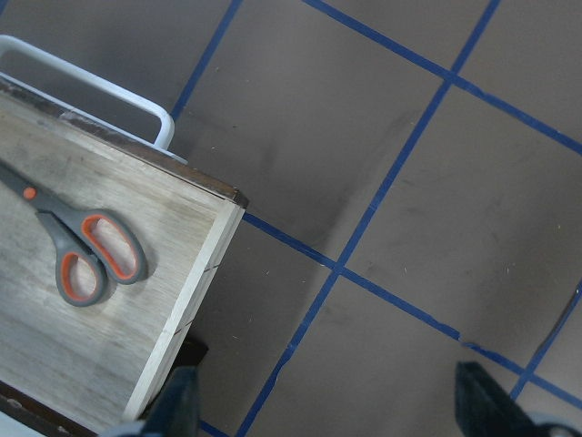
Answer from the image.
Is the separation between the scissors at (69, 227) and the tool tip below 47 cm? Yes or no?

Yes.

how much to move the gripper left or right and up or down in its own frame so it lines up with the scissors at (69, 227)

Left: 20.4 cm, then up: 3.1 cm.

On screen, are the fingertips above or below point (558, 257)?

Below.

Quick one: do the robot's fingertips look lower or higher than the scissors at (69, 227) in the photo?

Lower.

